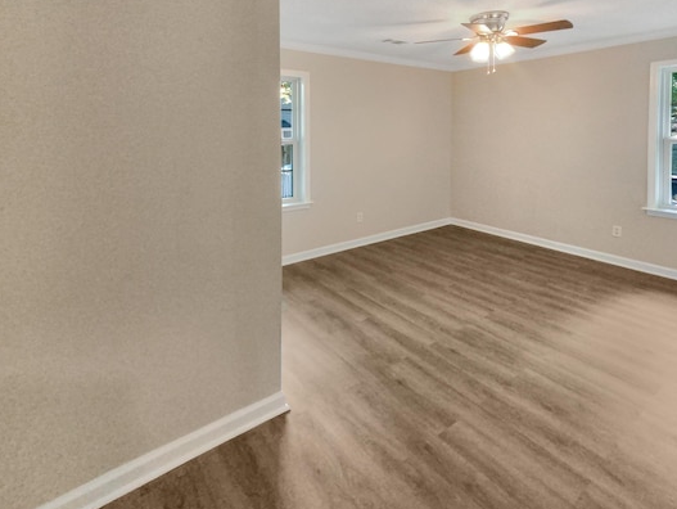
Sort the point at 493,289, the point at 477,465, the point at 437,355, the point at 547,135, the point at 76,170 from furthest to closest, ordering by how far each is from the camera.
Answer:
the point at 547,135 > the point at 493,289 > the point at 437,355 > the point at 477,465 > the point at 76,170

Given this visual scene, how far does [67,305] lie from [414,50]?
462 cm

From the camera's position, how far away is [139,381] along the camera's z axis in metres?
1.85

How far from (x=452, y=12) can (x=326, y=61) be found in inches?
75.3

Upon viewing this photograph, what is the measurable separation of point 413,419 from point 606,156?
3.99 m

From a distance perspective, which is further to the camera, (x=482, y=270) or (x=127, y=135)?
(x=482, y=270)

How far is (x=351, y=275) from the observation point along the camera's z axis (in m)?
4.54

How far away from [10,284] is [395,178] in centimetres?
489

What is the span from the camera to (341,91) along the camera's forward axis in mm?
5152

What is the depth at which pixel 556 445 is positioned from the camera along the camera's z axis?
2021mm

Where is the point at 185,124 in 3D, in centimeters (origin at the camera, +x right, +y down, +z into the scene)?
(-64, -55, 186)

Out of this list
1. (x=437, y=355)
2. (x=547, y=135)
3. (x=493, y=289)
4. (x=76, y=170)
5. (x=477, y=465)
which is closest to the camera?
(x=76, y=170)

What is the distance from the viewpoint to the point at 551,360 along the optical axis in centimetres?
279

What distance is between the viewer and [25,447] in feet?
5.25

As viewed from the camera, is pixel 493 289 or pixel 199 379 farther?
pixel 493 289

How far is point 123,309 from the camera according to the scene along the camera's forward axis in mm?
1791

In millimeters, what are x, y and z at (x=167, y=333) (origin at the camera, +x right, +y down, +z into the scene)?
(-731, 338, 1920)

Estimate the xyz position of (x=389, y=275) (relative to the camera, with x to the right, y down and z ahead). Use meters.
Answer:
(0.53, 0.22, 4.51)

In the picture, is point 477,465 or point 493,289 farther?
point 493,289

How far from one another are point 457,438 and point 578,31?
3949mm

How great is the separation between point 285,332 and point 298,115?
2.72m

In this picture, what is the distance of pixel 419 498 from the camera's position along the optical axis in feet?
5.72

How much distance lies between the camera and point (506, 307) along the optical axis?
364 cm
